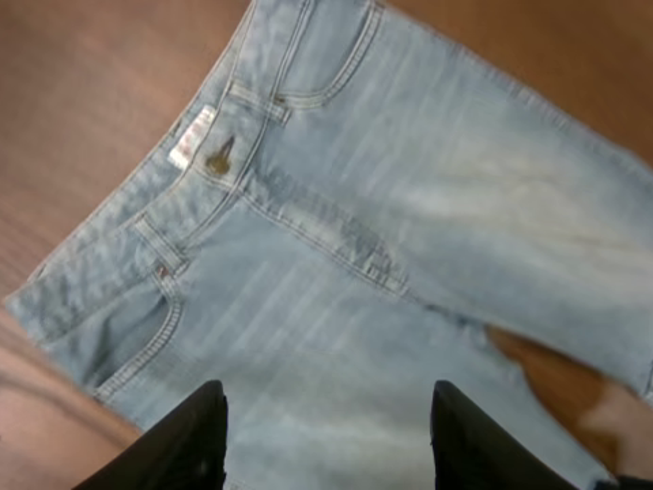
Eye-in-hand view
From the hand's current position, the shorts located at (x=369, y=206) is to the right.
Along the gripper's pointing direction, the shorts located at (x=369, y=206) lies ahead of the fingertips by 28.7 centimetres.
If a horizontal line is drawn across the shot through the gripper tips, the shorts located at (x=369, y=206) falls above it.
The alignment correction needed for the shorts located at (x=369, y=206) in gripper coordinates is 3.1 centimetres to the right and 6.5 centimetres down.
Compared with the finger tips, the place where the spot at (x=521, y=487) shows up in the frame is lower.
